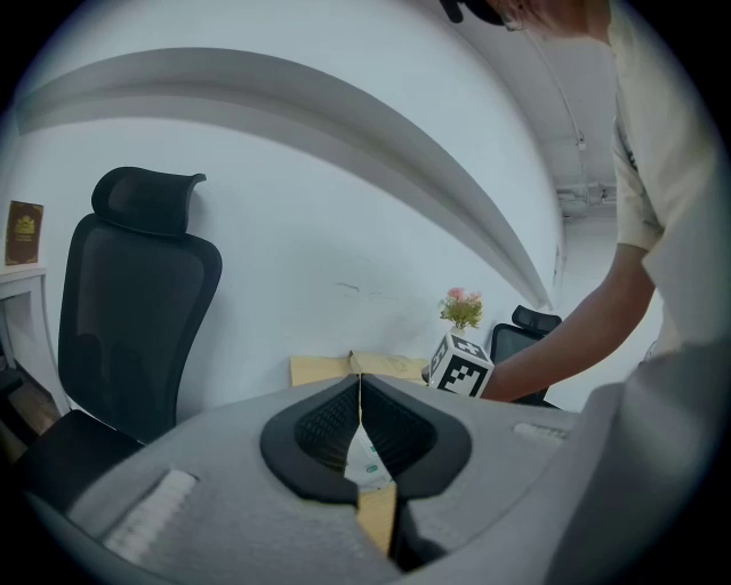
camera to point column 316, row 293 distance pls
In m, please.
Approximately 0.507 m.
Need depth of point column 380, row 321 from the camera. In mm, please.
Approximately 625 mm.
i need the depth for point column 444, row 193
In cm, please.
Approximately 65.6 cm.
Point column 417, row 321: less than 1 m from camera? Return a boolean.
True
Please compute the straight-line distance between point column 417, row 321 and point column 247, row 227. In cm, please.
Approximately 69.1 cm.
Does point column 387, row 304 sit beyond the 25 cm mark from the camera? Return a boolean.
True
